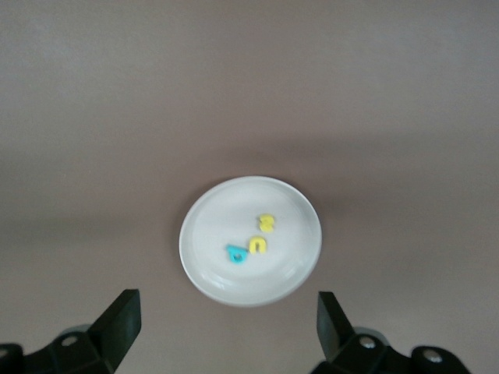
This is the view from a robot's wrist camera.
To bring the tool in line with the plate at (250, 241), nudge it right.
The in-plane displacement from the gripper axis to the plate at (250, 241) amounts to 1.2 cm to the right and 4.7 cm down.
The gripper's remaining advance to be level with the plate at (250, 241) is 26.6 cm.
